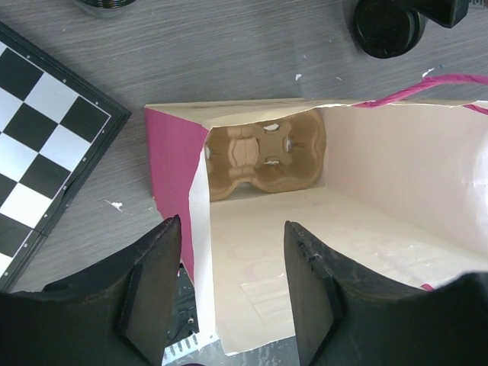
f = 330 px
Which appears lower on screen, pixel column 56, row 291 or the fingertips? Pixel column 56, row 291 is lower in the photo.
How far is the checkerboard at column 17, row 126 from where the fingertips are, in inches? That's about 11.0 inches.
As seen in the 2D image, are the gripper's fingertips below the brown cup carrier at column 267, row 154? Yes.
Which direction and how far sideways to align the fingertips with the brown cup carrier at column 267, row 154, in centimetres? 4.1 centimetres right.
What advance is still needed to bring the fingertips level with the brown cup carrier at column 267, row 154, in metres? Roughly 0.217 metres.
